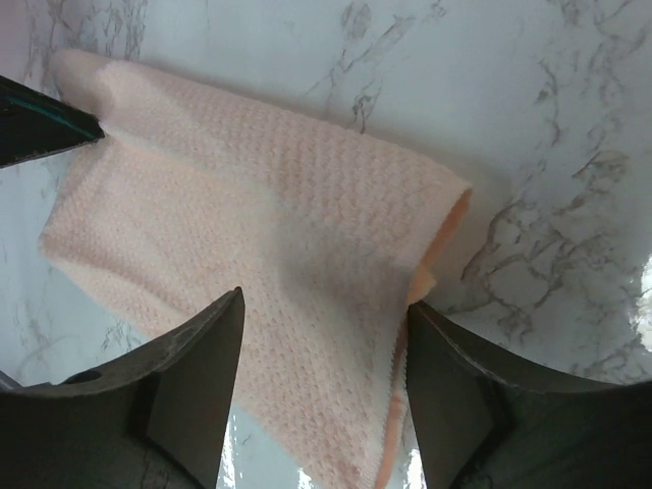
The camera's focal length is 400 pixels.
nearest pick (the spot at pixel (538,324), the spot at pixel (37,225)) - the spot at pixel (538,324)
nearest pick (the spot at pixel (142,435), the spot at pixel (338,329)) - the spot at pixel (142,435)
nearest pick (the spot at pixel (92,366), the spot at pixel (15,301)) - the spot at pixel (92,366)
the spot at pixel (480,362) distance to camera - 82 millimeters
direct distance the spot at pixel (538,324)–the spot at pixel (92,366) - 324 millimeters
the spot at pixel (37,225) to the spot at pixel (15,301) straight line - 110 millimeters
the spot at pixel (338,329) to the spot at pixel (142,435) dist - 91 millimeters
